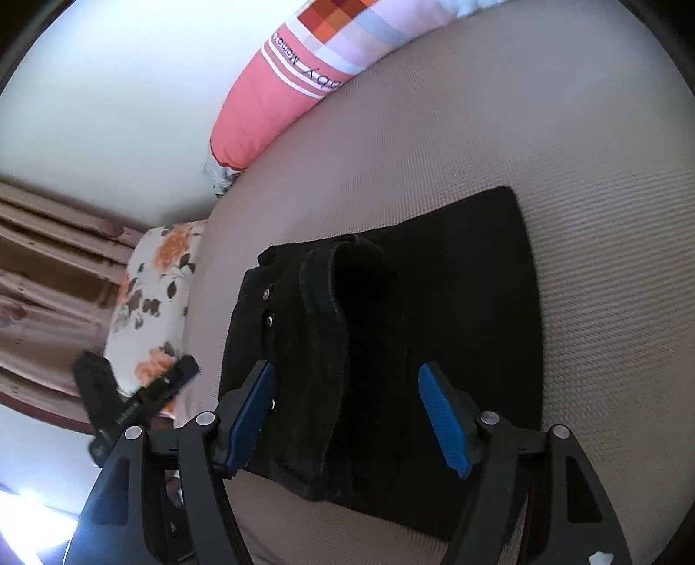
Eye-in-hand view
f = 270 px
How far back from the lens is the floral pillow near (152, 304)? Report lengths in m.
~0.638 m
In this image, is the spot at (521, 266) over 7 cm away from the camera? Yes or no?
Yes
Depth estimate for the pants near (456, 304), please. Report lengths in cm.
~14.0 cm
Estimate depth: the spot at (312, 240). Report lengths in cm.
~27.1 cm
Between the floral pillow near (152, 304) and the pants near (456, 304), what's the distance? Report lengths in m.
~0.799 m
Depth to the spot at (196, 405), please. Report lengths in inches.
~17.6 in
